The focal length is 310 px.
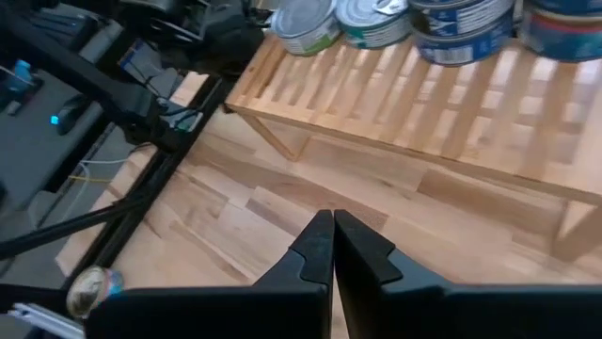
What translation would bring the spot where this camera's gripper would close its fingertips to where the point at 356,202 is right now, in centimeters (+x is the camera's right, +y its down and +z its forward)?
(6.1, 2.9, 33.2)

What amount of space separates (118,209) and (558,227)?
689 mm

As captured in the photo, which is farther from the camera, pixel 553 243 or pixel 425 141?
pixel 553 243

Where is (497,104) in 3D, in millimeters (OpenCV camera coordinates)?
(149, -51, 238)

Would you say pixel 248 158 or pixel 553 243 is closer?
pixel 553 243

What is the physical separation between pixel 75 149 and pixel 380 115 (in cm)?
84.0

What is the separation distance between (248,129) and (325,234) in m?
0.55

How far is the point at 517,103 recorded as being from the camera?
23.2cm

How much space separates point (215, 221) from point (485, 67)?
1.506 ft

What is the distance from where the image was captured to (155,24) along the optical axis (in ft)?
1.22

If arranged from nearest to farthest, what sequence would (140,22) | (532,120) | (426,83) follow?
(532,120) < (426,83) < (140,22)

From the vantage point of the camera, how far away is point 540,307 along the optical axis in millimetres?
35

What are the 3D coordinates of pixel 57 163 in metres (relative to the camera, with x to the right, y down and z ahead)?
(-0.639, -0.017, 0.772)

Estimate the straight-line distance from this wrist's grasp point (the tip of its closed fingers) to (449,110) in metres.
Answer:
0.19

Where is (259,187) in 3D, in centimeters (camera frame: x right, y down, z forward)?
(-8.4, 3.1, 53.1)

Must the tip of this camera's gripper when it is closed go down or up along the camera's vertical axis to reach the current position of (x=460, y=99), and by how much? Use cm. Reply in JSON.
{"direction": "up", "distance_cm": 7.8}

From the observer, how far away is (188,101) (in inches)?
28.76

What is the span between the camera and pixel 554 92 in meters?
0.22

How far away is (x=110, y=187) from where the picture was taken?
0.73m

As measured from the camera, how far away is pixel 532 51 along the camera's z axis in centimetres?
24.4

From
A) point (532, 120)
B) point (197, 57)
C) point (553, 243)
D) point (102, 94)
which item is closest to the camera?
point (532, 120)

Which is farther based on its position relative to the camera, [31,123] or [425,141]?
[31,123]

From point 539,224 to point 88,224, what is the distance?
691 mm

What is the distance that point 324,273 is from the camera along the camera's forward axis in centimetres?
6.3

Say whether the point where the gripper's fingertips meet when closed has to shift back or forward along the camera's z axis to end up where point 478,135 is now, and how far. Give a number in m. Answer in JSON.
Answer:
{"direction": "forward", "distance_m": 0.126}

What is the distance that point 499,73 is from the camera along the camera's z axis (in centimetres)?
24.9

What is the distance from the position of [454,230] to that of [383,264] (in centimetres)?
34.9
